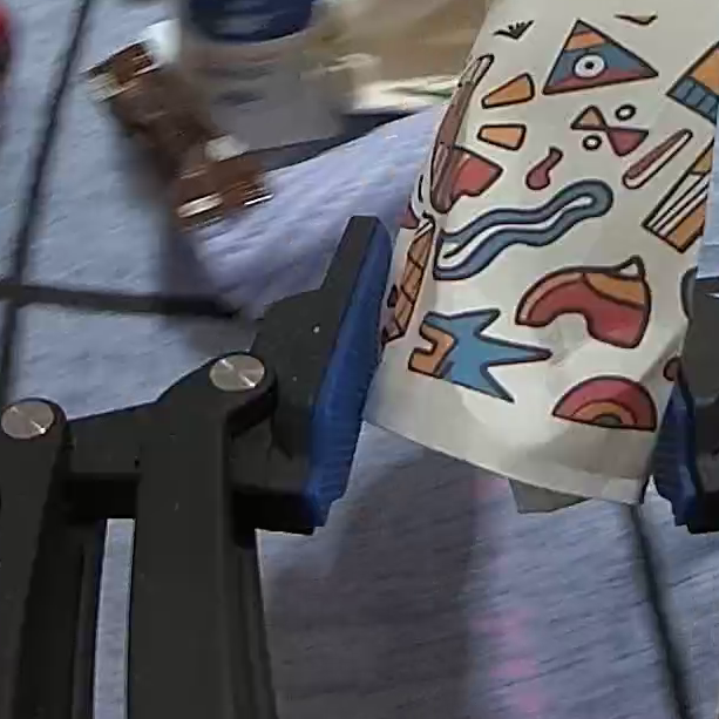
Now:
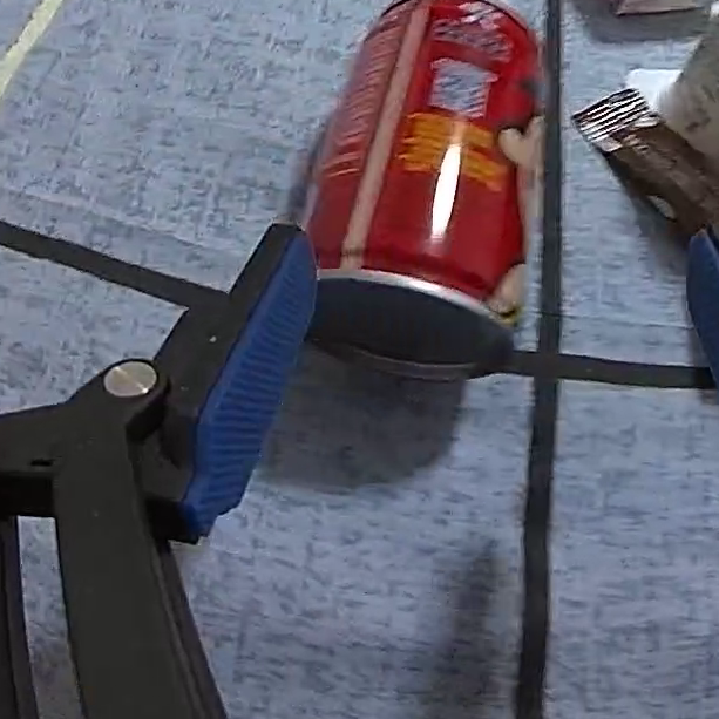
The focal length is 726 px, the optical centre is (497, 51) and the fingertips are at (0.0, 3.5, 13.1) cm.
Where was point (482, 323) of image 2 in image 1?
out of view
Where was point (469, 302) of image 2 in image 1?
out of view
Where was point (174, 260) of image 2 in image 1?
out of view
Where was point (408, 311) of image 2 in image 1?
out of view
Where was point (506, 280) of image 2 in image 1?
out of view
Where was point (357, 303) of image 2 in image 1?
out of view
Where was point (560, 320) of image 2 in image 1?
[32, 251]
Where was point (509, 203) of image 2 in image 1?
out of view
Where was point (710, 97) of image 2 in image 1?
[185, 34]
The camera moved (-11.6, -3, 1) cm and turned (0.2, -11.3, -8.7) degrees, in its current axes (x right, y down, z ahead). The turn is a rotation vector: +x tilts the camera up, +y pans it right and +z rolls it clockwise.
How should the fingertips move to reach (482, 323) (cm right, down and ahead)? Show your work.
Match in image 1: out of view, so can't triangulate
Estimated depth ≈ 13.1 cm
Right of the camera ≈ -0.3 cm
Down from the camera ≈ 5.2 cm
Offset = (right, down, depth) - fingertips = (-0.3, 5.2, 13.1) - (0.0, 3.5, 13.1) = (-0.3, 1.7, 0.0) cm
If I closed now, would that point be between the fingertips? maybe
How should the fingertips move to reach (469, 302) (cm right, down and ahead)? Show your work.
Match in image 1: out of view, so can't triangulate
Estimated depth ≈ 12.8 cm
Right of the camera ≈ -0.5 cm
Down from the camera ≈ 4.6 cm
Offset = (right, down, depth) - fingertips = (-0.5, 4.6, 12.8) - (0.0, 3.5, 13.1) = (-0.5, 1.1, -0.3) cm
If I closed now, would that point be between the fingertips? maybe
